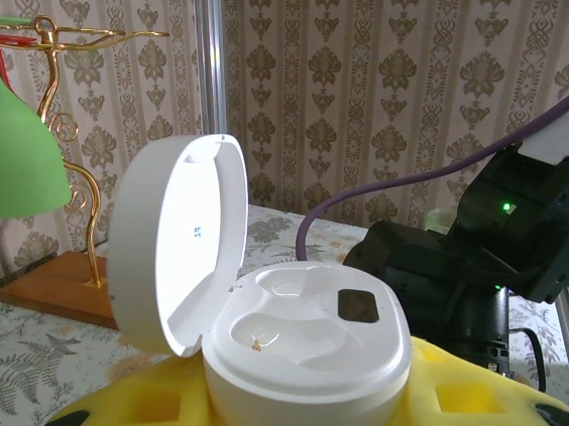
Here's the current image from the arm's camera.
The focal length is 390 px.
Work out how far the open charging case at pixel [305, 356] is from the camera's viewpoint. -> 3.0 in
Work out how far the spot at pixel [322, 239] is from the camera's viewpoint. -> 28.2 in
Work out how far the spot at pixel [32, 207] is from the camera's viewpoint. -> 14.8 in
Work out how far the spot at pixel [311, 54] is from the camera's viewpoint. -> 30.0 in
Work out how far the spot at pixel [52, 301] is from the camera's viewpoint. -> 20.0 in
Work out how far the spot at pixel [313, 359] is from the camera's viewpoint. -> 2.9 in
